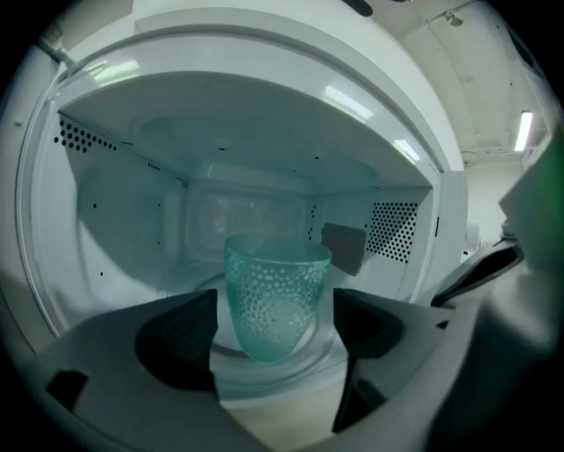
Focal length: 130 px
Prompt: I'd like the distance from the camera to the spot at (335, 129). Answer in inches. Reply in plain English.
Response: Maybe 2.4 in.

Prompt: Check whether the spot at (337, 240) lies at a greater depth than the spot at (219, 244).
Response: no

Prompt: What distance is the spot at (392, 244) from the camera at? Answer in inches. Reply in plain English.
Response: It's roughly 4.9 in from the lens.

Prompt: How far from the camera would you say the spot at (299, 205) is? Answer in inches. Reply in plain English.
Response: The spot at (299, 205) sits about 12.0 in away.

